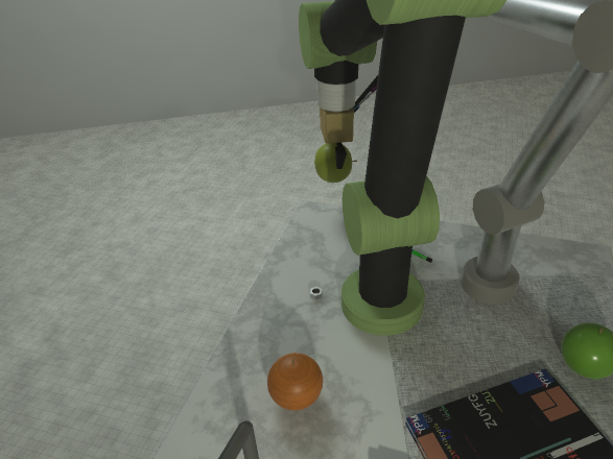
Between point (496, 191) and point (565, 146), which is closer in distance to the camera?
point (565, 146)

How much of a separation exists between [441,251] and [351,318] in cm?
24.6

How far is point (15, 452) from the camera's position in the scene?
4.704 feet

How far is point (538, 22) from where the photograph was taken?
61.6 cm

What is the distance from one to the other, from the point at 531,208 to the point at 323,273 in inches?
14.00

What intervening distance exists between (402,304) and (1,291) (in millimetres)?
1748

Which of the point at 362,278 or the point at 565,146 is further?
the point at 362,278

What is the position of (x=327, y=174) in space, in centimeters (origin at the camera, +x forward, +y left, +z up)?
(96.0, -4.1, 10.3)

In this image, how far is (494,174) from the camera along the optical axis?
2486mm

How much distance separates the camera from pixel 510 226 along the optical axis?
0.716 metres

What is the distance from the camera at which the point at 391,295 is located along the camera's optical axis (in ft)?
2.454

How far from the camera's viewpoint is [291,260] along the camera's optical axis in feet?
3.006

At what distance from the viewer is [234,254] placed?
2.075m

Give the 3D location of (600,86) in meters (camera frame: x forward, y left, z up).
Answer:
(0.526, -0.314, 0.153)

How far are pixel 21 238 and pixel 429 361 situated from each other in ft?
6.682

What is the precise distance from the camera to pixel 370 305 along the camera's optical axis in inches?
30.27

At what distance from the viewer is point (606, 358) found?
2.106ft

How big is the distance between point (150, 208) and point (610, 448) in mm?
2101

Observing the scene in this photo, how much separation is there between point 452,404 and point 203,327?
1246 millimetres

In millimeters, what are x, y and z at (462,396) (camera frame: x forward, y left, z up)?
(673, -210, -226)
